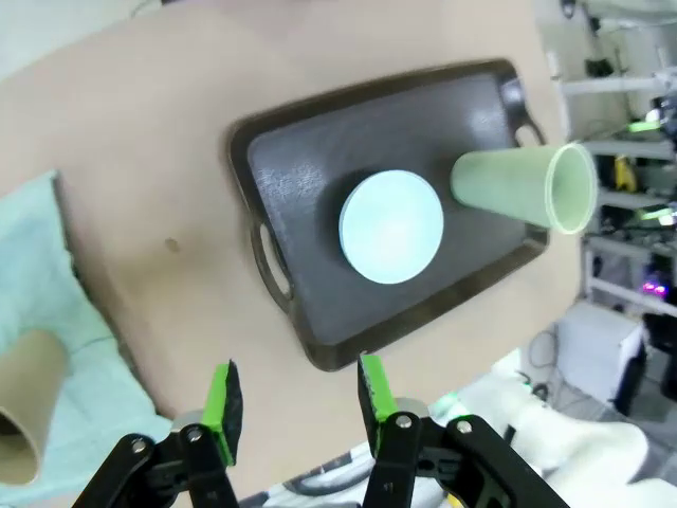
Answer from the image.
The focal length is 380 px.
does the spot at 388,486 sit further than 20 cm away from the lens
no
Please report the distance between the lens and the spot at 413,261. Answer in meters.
The camera is 0.391 m from the spot at 413,261.
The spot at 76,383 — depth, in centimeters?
34.0 cm or so.
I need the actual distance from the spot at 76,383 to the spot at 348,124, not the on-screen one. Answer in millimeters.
approx 409 mm
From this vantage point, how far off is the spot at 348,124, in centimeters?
39.0 cm from the camera.
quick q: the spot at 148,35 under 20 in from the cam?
yes
